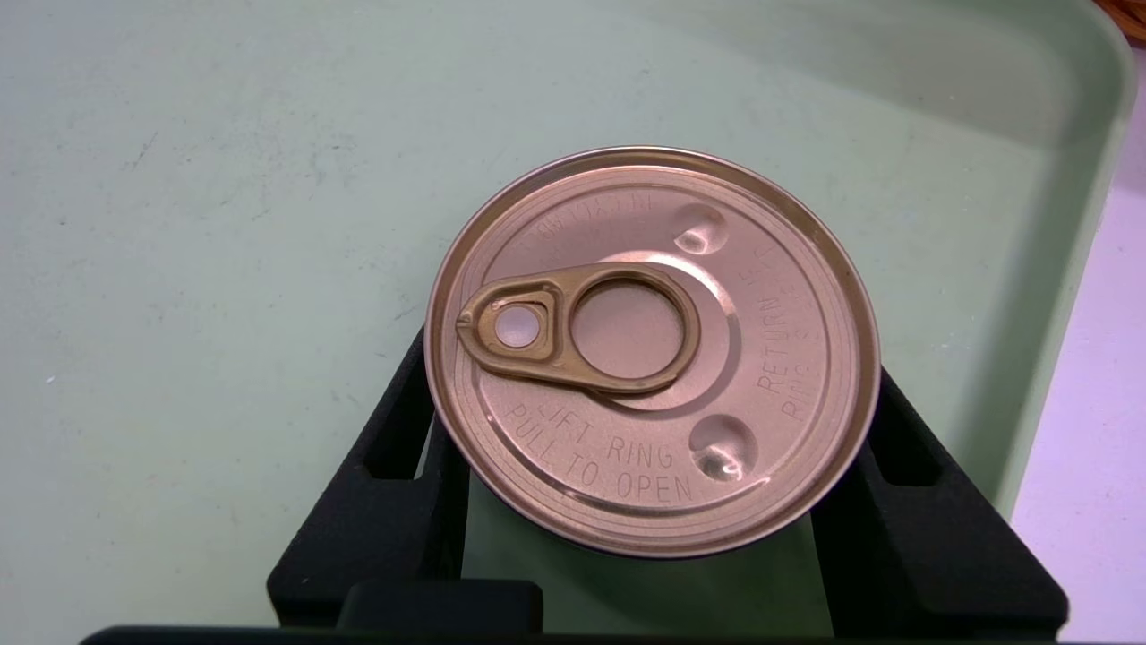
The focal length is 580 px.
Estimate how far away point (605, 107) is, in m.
0.151
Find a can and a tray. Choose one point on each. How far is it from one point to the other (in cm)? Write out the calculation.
Can: pixel (654, 339), depth ~ 8.9 cm
Tray: pixel (260, 149), depth ~ 15.6 cm
Difference in the image plane ~ 11.0 cm
Depth difference = 15.6 - 8.9 = 6.7 cm
Total distance = sqrt(difference in the image plane**2 + depth difference**2) = sqrt(11.0**2 + 6.7**2) = 12.9 cm
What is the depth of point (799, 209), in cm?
9.2
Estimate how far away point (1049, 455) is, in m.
0.110
